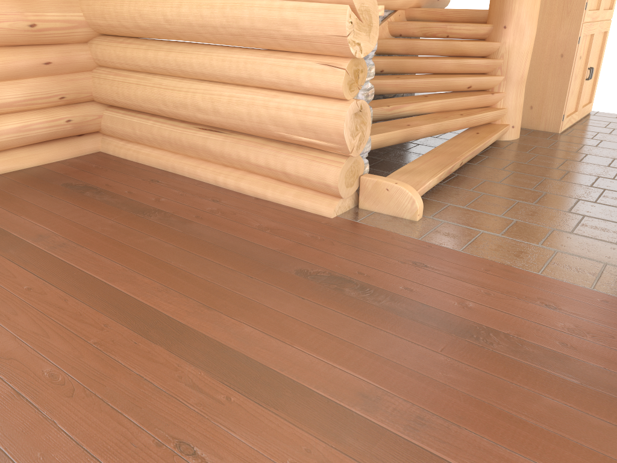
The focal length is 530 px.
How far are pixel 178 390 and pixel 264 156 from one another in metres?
2.49

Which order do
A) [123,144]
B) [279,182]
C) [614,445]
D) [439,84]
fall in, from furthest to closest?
[439,84], [123,144], [279,182], [614,445]

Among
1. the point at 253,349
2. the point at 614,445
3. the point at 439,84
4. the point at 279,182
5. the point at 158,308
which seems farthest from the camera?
the point at 439,84

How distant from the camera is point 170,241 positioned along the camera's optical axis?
12.1ft

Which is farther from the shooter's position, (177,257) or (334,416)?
(177,257)

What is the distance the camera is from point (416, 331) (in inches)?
107

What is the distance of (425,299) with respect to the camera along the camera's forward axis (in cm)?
302

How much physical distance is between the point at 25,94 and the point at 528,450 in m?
5.07

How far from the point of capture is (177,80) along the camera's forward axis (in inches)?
191

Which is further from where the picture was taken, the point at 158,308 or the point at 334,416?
the point at 158,308

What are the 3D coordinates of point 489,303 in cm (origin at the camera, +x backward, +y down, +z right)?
(-299, 40, 101)

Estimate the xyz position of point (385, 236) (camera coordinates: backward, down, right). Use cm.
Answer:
(-382, 3, 55)

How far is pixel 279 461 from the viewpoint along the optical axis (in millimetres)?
1953

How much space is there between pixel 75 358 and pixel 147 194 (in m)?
2.27

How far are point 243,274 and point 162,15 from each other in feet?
8.23

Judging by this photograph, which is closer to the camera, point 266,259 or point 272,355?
point 272,355

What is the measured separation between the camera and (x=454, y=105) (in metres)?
5.89

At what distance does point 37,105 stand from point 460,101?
4.36 metres

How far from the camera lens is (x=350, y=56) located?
3729 millimetres

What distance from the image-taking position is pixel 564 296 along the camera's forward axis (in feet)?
10.1

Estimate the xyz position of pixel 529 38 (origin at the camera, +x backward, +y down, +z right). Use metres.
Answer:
(-6.09, -2.20, 2.52)

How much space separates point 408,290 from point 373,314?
13.7 inches

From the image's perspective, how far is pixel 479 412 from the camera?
2201mm
